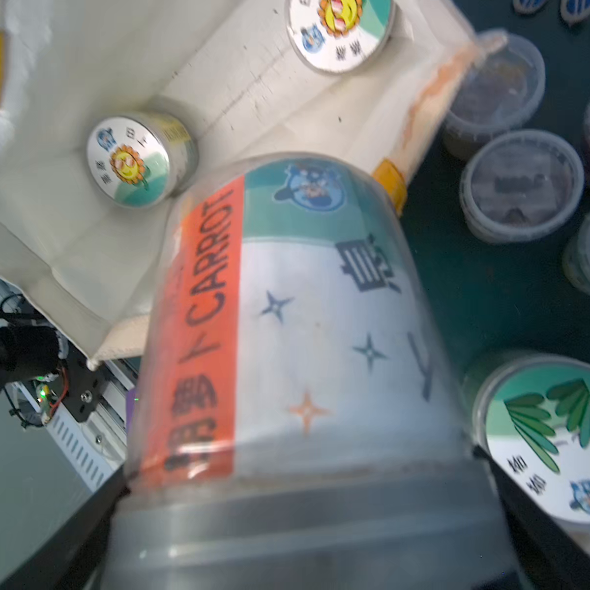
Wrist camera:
To aim the arm at the orange CARROT label at 203,325, jog it 2.3 cm left and 4.9 cm up.
To center on the leaf-lidded jar at 569,444, the arm must translate right.
For the fingertips to be even with the leaf-lidded jar at 569,444, the arm must advance 6.3 cm.
The depth at the orange CARROT label at 203,325 is 7.0 cm.
